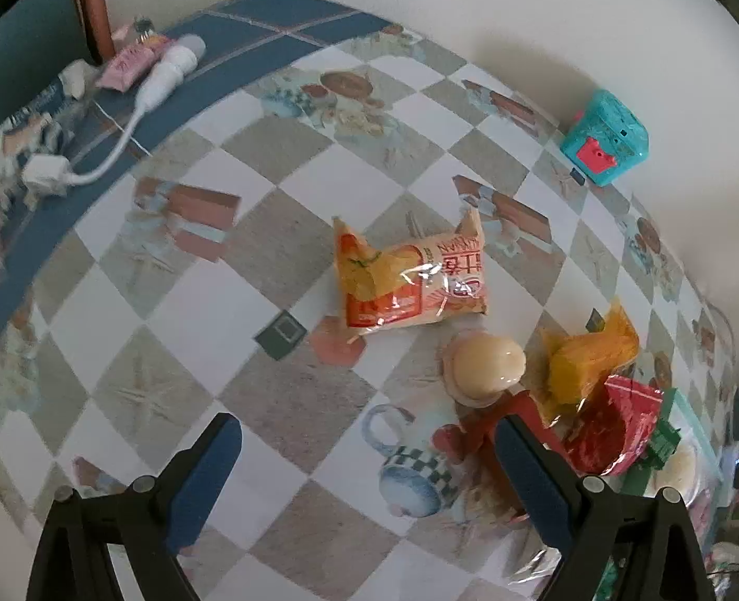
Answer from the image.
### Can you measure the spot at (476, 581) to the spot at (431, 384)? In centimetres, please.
14.4

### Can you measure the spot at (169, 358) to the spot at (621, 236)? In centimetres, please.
42.2

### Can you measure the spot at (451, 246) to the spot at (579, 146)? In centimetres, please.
25.7

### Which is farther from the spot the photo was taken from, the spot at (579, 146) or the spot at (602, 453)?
spot at (579, 146)

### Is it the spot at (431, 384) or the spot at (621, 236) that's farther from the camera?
spot at (621, 236)

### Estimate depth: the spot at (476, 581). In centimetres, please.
14.1

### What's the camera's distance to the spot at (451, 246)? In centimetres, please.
16.2

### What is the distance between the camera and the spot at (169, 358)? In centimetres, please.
15.5

